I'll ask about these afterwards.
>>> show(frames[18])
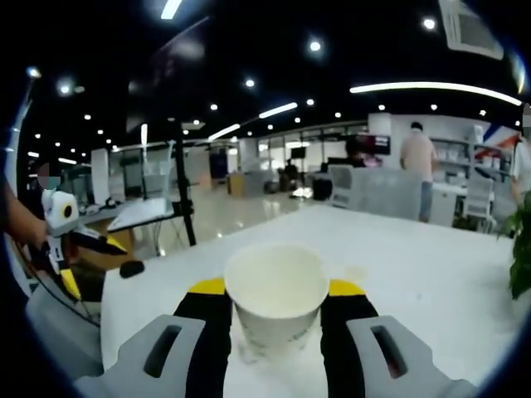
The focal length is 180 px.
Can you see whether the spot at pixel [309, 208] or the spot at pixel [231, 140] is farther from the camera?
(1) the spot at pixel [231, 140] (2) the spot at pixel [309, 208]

1

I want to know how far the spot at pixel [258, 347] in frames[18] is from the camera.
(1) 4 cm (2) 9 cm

2

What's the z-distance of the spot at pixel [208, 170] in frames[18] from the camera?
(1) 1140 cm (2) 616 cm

2

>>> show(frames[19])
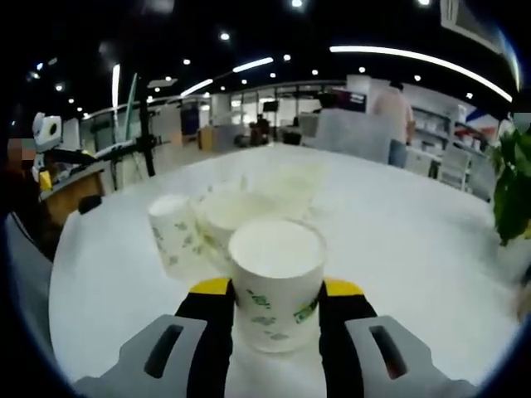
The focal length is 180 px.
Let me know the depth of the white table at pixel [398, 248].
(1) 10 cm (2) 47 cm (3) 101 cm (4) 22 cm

4

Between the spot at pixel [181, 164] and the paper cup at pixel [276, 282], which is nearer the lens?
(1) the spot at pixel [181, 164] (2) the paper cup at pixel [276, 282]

2

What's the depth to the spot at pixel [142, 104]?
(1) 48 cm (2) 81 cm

1

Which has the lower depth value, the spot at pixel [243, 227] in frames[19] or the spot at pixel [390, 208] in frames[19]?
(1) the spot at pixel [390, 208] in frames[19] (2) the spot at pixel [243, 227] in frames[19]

2

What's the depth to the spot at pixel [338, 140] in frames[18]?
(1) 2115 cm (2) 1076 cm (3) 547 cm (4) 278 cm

3

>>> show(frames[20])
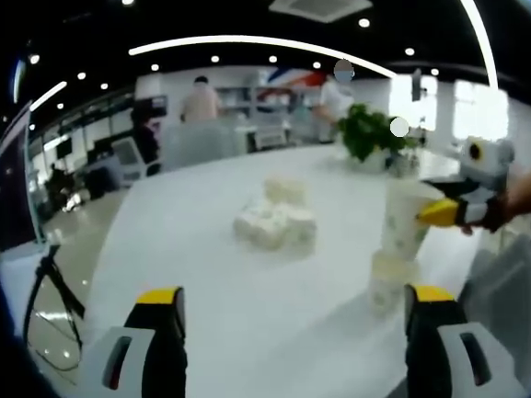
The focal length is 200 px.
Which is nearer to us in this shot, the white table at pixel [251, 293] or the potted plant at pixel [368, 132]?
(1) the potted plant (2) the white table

2

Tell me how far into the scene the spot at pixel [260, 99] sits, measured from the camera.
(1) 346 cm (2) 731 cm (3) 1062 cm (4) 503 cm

4

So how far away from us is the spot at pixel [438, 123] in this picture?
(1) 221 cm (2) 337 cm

2

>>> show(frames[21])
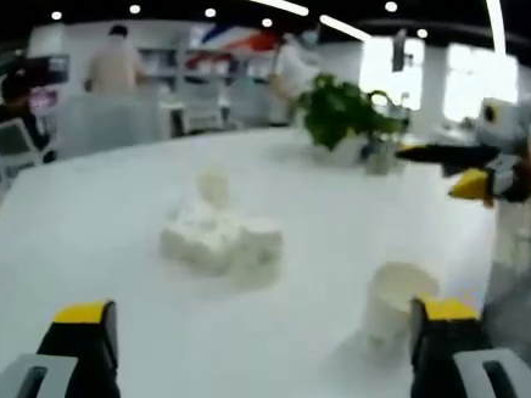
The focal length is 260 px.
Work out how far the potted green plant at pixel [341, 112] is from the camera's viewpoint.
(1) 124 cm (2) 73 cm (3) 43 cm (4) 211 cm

2

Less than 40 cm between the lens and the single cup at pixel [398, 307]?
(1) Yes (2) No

1

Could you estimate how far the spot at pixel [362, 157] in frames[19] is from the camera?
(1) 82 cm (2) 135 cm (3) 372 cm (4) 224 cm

1

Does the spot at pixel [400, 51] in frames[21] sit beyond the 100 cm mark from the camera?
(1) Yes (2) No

1

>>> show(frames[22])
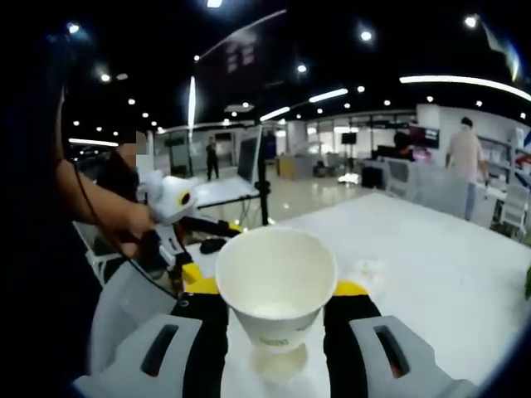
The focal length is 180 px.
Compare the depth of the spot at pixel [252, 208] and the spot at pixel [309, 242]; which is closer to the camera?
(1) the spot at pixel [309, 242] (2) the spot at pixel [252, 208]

1

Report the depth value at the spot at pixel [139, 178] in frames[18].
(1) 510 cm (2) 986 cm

1

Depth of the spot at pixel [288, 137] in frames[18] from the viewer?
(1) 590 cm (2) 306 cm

1

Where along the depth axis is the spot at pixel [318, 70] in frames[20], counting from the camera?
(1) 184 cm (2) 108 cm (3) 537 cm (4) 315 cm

3

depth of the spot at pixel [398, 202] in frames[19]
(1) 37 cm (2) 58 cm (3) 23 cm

1

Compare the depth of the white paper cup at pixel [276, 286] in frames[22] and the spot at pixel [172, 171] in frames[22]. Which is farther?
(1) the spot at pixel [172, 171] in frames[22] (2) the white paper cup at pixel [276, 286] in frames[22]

1

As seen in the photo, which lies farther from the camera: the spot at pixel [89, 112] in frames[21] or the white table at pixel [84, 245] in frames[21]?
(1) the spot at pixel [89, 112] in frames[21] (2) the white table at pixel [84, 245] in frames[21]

1

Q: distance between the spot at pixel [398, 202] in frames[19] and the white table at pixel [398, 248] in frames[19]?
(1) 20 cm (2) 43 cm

1

